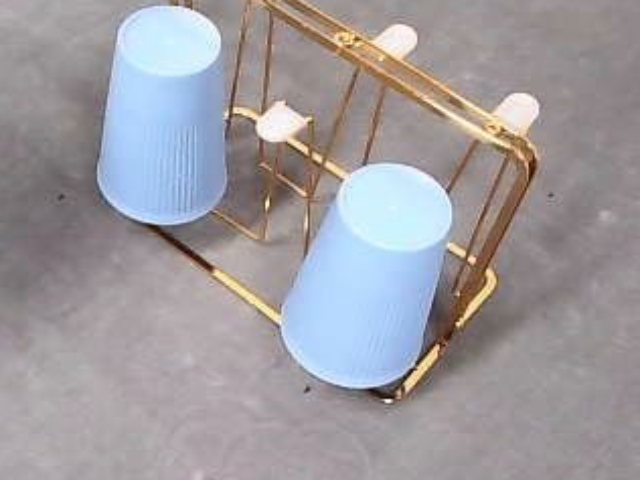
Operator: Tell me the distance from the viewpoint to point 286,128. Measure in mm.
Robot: 483 mm
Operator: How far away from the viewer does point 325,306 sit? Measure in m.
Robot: 0.480 m
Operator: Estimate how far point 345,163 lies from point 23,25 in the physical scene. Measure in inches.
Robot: 10.6 in
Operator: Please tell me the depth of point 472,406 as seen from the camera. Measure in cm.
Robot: 55.9 cm
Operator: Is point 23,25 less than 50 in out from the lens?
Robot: Yep
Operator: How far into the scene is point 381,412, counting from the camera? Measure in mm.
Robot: 546 mm
